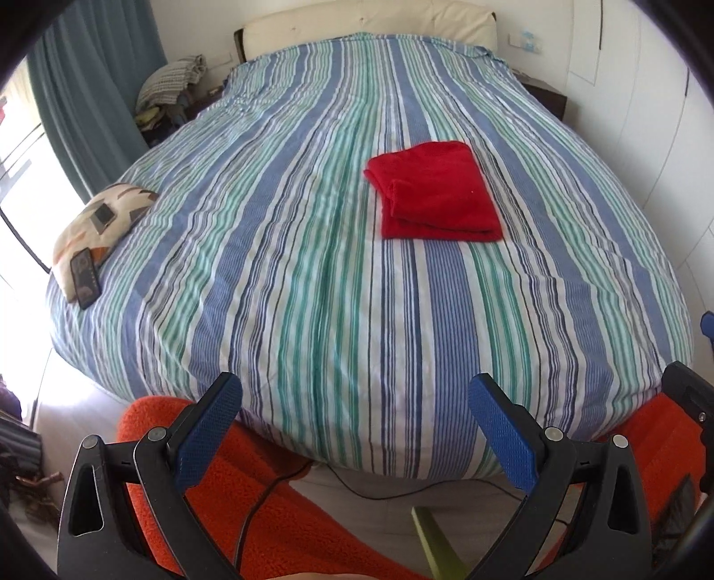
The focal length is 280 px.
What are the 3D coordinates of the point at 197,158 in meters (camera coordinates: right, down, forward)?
(-0.490, -0.435, 0.684)

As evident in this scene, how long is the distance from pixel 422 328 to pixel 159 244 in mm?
532

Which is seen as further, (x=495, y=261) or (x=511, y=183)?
(x=511, y=183)

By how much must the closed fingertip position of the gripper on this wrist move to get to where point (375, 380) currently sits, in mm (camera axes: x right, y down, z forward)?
(24, 58, 169)

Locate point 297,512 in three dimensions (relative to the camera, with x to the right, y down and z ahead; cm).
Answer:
(-5.2, 19.9, 19.5)

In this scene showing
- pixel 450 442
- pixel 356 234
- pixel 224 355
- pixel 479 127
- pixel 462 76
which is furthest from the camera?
pixel 462 76

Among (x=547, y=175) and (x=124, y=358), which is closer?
(x=124, y=358)

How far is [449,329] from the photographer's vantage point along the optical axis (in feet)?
1.01

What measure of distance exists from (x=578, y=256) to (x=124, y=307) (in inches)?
31.62

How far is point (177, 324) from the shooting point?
1.168 ft

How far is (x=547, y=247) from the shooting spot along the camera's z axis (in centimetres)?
35.3

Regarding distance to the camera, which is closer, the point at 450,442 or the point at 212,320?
the point at 450,442

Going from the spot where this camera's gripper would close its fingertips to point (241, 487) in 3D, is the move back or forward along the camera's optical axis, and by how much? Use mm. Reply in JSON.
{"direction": "forward", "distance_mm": 59}

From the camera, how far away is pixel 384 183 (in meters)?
0.42

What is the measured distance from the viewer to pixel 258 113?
843 millimetres

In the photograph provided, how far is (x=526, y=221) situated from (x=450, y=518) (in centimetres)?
71.1

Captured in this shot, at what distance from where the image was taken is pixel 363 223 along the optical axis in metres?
0.42

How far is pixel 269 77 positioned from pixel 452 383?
1674mm

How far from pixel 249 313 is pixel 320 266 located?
0.12 m

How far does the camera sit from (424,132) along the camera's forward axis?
0.57 meters

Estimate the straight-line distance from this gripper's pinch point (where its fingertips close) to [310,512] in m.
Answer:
0.19

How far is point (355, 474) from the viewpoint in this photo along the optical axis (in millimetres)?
616

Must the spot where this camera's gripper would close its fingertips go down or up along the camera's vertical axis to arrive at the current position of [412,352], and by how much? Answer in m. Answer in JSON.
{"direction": "down", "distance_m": 0.027}

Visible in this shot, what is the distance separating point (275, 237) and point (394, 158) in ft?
0.87

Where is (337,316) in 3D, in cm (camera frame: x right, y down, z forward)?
(-2.0, 2.3, 33.6)

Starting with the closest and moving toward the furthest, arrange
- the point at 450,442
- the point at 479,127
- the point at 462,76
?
the point at 450,442, the point at 479,127, the point at 462,76

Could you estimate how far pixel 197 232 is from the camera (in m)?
0.48
